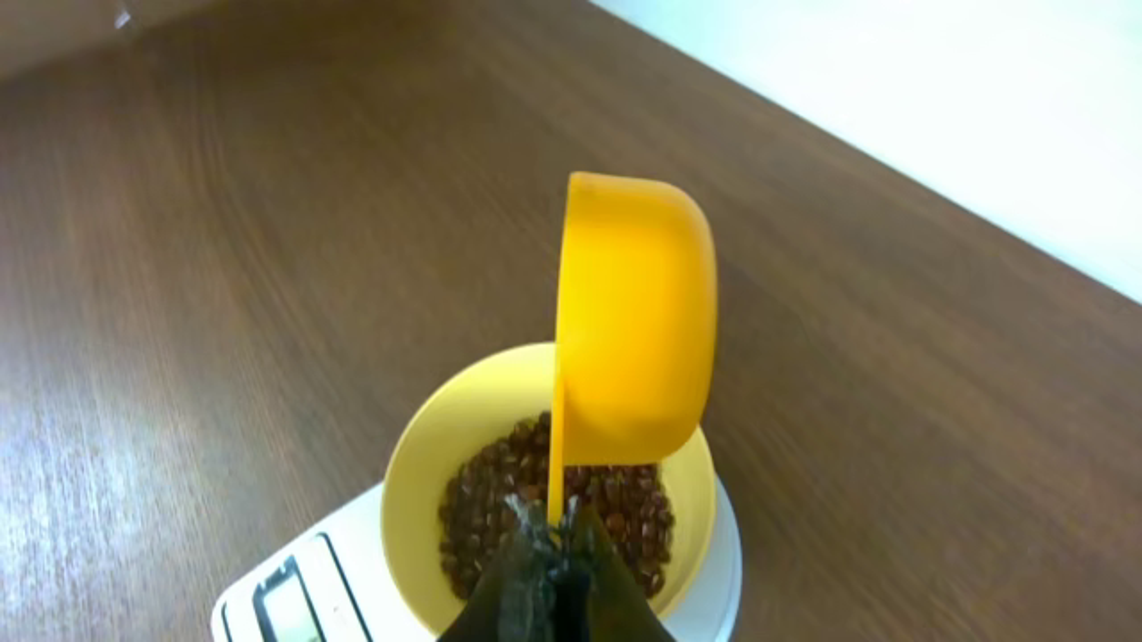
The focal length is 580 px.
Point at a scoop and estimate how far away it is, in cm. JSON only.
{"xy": [636, 318], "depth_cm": 10.1}
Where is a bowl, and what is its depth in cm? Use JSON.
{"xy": [496, 393], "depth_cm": 24.8}
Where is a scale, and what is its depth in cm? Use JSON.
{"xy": [314, 596], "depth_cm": 25.3}
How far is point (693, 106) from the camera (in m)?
0.480
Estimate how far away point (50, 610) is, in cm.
28.3
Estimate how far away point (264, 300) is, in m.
0.396
